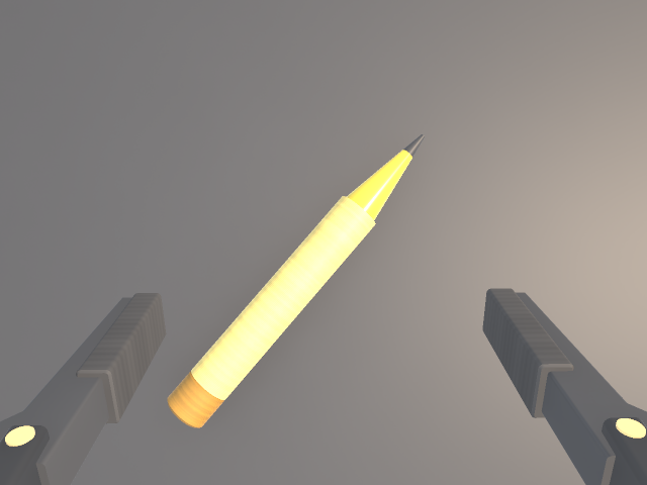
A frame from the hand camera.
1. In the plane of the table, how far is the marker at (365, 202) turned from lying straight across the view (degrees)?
49°
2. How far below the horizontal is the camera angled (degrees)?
85°
